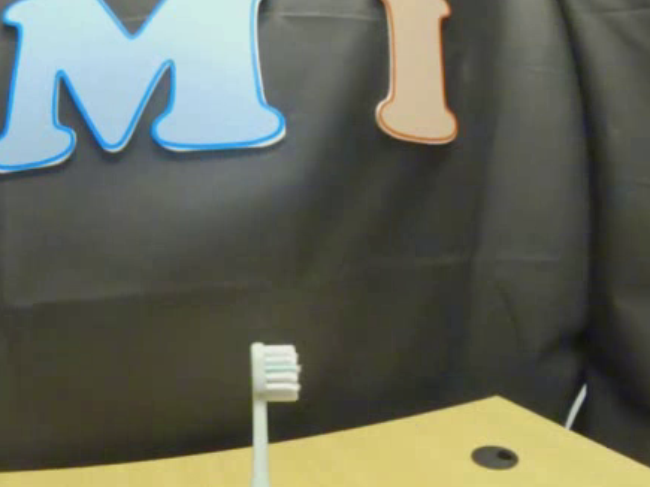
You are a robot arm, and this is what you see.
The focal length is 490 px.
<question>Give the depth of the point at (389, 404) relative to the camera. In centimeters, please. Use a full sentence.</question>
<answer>The point at (389, 404) is at a depth of 64.2 cm.</answer>
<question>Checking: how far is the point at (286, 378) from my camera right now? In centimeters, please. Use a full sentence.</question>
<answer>The camera is separated from the point at (286, 378) by 15.8 cm.</answer>
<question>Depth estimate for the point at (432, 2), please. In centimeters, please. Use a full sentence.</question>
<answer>Measured from the camera, the point at (432, 2) is 70.3 cm away.</answer>
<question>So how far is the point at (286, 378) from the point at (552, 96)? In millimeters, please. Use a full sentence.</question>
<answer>From the point at (286, 378) to the point at (552, 96) it is 809 mm.</answer>
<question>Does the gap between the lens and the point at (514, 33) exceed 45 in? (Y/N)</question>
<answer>N.</answer>
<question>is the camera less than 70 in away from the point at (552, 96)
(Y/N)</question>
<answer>Y.</answer>
